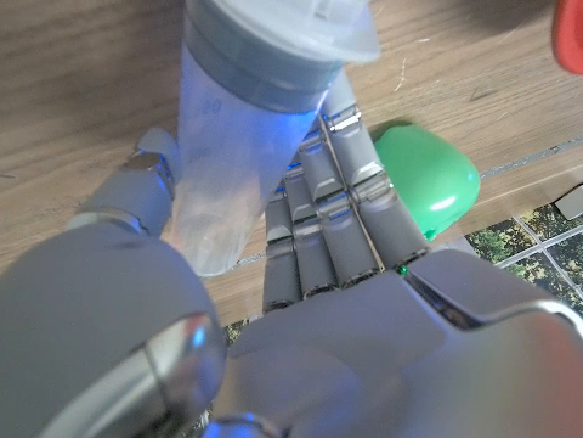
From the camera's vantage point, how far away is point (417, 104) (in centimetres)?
17.0

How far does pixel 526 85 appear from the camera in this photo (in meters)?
0.191

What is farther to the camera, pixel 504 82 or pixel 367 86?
pixel 504 82

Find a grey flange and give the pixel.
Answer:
(256, 71)

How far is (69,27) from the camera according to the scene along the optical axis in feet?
0.304

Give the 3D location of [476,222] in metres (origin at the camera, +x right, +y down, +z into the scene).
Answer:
(0.341, 0.005, 0.473)

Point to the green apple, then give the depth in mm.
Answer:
(429, 180), 153 mm

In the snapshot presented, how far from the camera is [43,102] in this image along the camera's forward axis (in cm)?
10.8

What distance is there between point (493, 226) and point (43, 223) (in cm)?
68.1

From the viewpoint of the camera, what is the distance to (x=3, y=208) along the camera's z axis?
14.0cm

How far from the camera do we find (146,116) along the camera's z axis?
12.4 cm

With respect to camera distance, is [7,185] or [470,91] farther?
[470,91]

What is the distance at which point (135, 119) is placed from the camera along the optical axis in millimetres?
123

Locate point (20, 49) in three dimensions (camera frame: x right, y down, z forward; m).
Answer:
(-0.085, -0.049, 0.094)

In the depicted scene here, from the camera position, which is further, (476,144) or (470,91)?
(476,144)

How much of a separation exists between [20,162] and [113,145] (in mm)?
35

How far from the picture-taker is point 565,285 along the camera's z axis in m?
0.473

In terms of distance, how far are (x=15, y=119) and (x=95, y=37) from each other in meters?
0.045

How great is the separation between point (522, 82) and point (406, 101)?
0.101 metres
